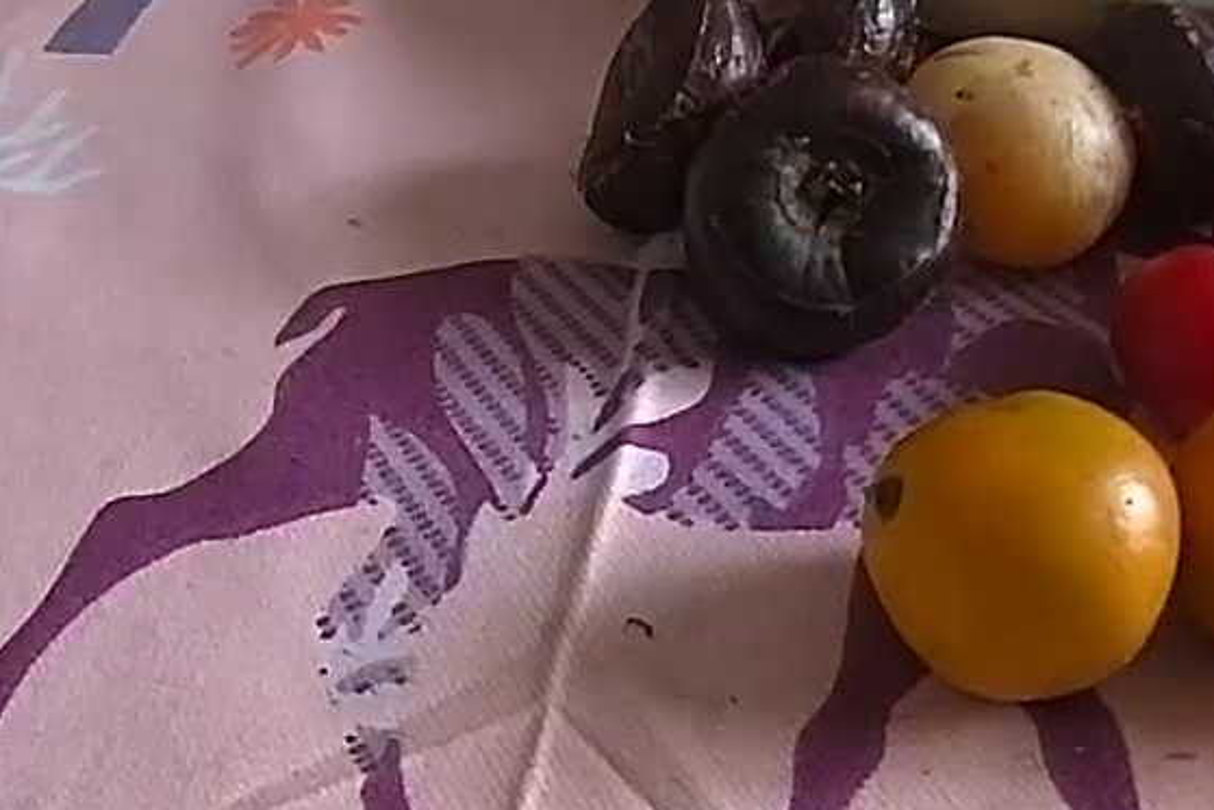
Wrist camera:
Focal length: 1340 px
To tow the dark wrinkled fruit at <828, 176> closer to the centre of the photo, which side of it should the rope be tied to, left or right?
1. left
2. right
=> 1. left
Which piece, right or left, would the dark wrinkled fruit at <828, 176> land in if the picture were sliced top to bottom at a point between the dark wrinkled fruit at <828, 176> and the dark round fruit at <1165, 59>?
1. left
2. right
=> 1. left
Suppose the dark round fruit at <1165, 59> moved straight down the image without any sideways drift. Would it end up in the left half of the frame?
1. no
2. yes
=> 1. no
